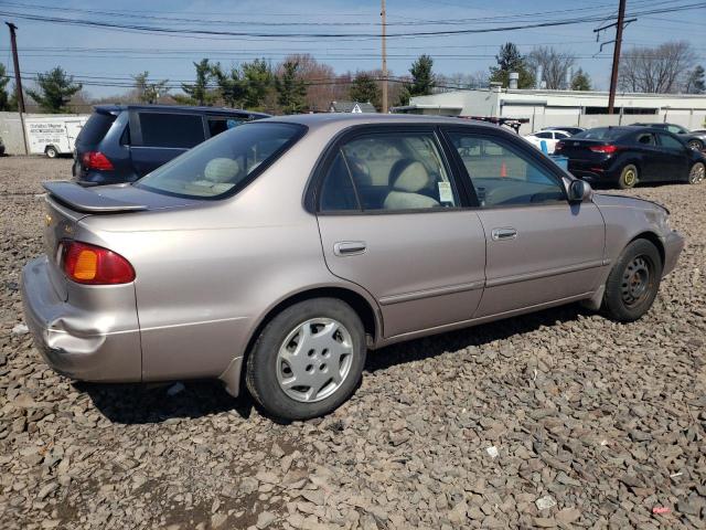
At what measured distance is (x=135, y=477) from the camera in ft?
8.82

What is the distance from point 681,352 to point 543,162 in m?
1.65

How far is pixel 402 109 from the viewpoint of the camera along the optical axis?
153 ft

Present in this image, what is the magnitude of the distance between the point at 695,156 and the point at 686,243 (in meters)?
8.98

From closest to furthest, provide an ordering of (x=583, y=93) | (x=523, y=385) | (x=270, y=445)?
1. (x=270, y=445)
2. (x=523, y=385)
3. (x=583, y=93)

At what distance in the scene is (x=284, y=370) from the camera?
3.02 m

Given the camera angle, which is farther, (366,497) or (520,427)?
(520,427)

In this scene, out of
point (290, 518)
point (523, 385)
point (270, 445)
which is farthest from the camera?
point (523, 385)

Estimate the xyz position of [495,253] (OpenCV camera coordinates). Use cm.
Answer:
(89, -7, 363)

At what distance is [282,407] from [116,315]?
0.97 m

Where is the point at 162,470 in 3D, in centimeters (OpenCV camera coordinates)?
(-89, 96, 274)

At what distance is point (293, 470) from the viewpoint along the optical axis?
276 centimetres

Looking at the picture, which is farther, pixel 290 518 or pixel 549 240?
pixel 549 240

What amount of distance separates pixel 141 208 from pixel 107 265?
1.04ft

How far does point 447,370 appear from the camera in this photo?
3.78 meters

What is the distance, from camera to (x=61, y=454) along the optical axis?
2.85 m

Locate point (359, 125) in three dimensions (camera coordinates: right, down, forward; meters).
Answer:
(0.03, -0.80, 3.35)

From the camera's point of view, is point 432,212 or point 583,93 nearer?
point 432,212

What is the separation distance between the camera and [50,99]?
48219 mm

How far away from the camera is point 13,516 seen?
2.42m

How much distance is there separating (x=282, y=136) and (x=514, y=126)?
18.3 m

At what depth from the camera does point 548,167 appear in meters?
4.06

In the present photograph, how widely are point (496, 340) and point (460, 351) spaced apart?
1.21 ft
